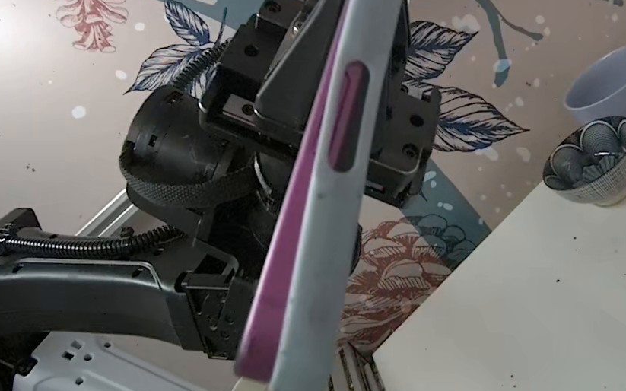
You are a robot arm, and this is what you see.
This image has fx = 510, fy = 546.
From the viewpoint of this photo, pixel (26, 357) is 420 millimetres away.
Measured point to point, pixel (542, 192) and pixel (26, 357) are 588 millimetres apart.
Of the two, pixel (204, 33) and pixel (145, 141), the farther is pixel (204, 33).
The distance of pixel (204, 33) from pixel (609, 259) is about 549 millimetres.
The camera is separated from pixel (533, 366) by 484 millimetres.
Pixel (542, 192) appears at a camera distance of 668 millimetres.
